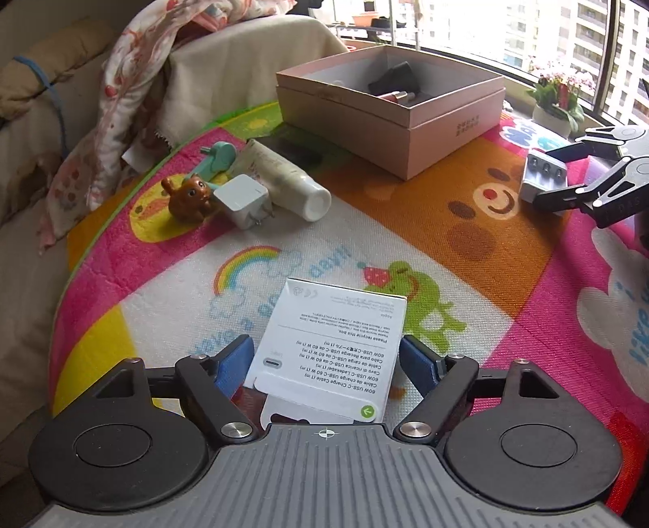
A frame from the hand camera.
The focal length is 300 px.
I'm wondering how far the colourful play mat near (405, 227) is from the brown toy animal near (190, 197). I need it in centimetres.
about 17.3 centimetres

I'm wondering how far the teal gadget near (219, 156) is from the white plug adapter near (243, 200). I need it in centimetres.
about 9.2 centimetres

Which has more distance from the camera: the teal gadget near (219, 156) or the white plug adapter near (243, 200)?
the teal gadget

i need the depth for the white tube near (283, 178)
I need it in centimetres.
about 23.0 centimetres

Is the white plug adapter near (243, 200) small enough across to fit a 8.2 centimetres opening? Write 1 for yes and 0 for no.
1

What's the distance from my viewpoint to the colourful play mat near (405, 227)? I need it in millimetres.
about 218 millimetres

